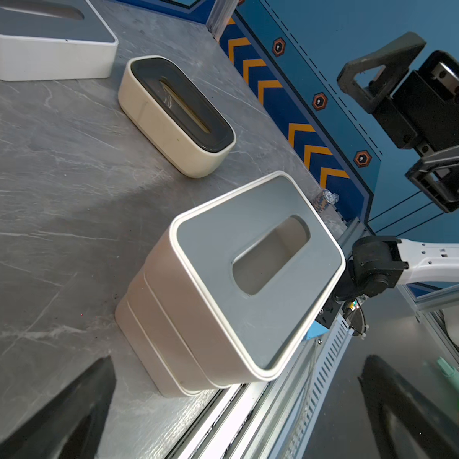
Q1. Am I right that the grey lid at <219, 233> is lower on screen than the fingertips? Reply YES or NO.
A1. NO.

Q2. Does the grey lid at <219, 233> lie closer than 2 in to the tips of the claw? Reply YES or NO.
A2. NO.

